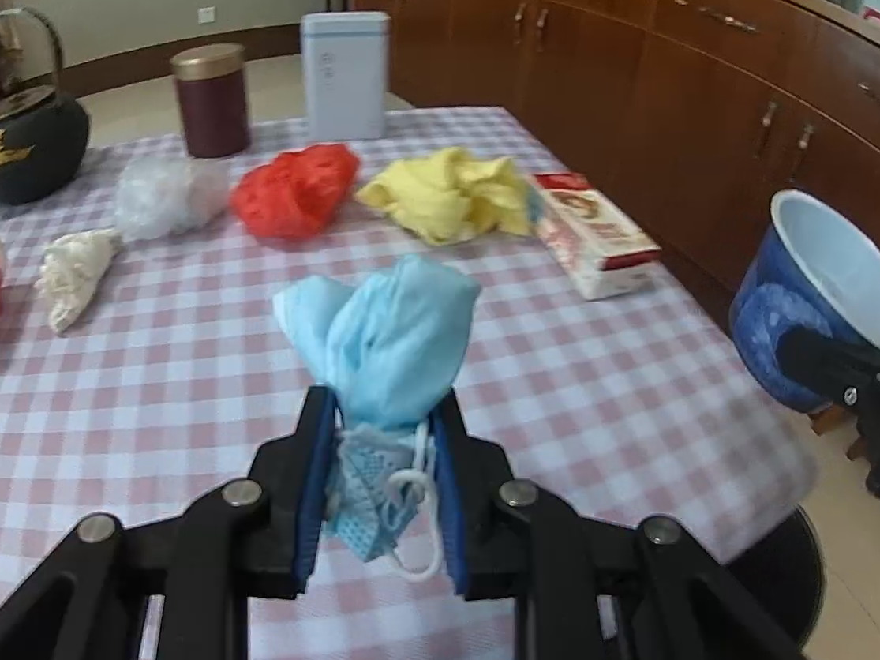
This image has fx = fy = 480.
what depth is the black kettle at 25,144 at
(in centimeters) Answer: 33.8
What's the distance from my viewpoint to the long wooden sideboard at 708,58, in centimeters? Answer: 74.1
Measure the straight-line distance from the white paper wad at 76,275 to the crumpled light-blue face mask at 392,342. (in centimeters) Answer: 25.3
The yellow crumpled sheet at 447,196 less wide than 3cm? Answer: No.
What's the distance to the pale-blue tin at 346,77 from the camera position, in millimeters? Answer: 430
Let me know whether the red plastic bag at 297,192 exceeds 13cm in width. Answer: No.
